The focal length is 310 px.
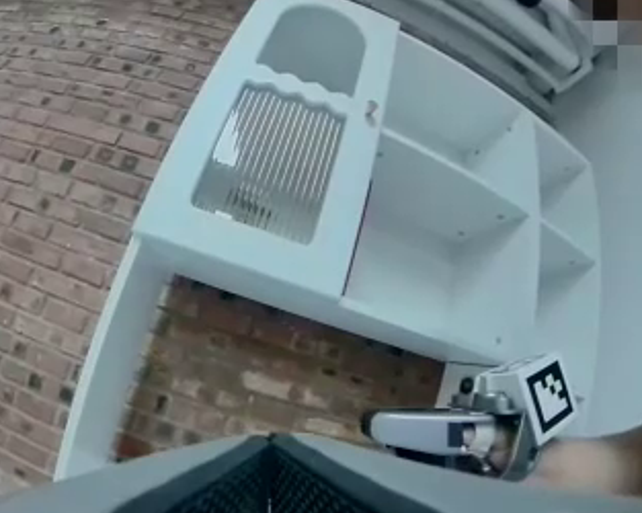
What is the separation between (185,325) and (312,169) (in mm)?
449

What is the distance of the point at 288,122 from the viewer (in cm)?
48.6

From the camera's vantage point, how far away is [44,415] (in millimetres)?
482

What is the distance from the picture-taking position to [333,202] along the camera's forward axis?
46.2 cm

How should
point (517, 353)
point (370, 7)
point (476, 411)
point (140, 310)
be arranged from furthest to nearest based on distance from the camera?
point (370, 7) → point (517, 353) → point (140, 310) → point (476, 411)

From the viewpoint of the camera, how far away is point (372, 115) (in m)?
0.526

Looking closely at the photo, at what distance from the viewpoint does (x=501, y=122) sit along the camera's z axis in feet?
2.579

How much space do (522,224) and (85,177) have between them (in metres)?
1.048

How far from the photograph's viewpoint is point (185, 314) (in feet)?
2.137

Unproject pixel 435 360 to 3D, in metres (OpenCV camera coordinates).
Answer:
(0.327, 0.283, 0.825)

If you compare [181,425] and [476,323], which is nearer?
[181,425]

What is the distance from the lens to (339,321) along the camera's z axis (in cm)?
59.8

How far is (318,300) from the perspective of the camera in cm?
45.7

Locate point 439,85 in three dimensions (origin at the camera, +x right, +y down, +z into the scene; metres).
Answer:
(0.311, -0.439, 0.743)

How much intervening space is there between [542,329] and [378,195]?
1.964 ft

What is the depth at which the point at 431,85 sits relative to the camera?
748 mm

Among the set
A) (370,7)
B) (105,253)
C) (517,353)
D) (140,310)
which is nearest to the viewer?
(140,310)

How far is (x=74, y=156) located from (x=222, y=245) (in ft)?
2.030

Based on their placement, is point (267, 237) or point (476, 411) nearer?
point (476, 411)

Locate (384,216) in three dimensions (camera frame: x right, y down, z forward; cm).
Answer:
(16.0, -10.1, 78.2)

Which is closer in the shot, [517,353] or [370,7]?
[517,353]

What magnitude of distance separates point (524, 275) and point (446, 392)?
1.065 ft

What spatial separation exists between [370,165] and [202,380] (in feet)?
1.859
